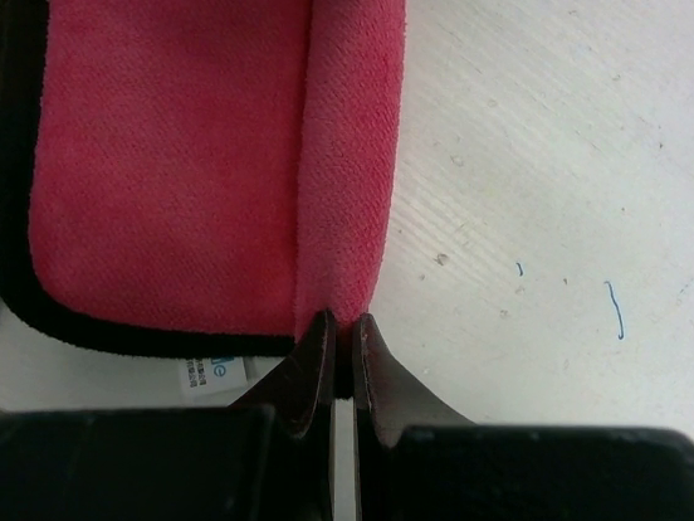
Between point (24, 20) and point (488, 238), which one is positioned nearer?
point (24, 20)

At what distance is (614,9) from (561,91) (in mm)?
39

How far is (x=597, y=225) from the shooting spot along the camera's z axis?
0.618 feet

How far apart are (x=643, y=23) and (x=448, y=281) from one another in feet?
0.413

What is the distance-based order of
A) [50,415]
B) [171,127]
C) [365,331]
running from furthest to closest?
[171,127] → [365,331] → [50,415]

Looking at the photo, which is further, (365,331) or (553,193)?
(553,193)

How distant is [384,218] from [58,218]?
95 mm

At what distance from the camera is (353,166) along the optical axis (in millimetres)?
145

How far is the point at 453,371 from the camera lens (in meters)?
0.180

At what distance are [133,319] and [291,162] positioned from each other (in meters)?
0.067

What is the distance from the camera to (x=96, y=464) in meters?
0.032

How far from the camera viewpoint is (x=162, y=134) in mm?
145

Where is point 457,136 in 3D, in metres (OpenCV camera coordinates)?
(0.039, -0.044, 0.177)

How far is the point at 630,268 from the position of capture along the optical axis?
0.628 feet

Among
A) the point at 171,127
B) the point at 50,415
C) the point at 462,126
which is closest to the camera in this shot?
the point at 50,415

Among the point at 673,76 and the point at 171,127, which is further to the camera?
the point at 673,76

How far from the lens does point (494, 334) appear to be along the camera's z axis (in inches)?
7.18

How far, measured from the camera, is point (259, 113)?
5.96 inches

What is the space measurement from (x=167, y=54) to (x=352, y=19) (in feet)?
0.182

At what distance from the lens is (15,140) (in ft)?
0.465

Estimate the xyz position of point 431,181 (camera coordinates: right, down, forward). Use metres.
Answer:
(0.030, -0.028, 0.176)

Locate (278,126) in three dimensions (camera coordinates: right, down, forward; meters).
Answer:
(-0.021, -0.041, 0.153)

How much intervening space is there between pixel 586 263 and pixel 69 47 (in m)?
0.188
